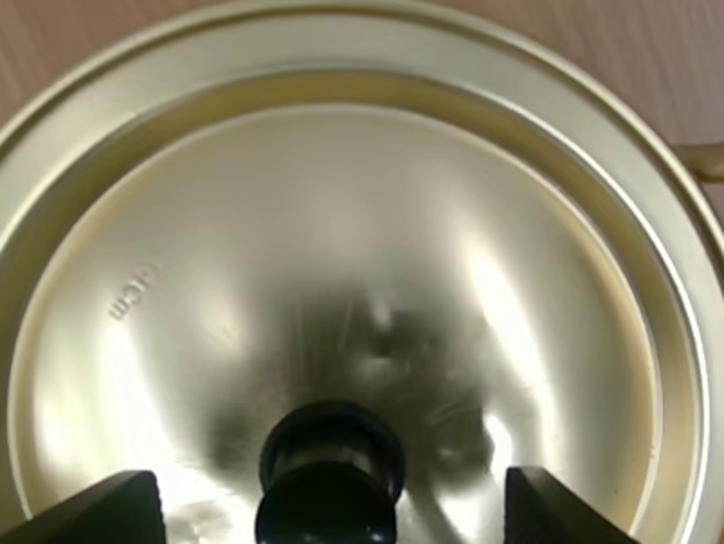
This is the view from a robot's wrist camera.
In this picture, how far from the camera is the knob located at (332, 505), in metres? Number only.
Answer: 0.111
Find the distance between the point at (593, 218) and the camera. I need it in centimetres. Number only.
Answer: 13.3
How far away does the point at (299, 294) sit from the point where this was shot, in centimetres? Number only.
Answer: 13.7
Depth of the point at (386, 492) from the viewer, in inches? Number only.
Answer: 4.6
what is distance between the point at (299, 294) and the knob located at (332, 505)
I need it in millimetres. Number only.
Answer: 43
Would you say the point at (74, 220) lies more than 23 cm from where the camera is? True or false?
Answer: false
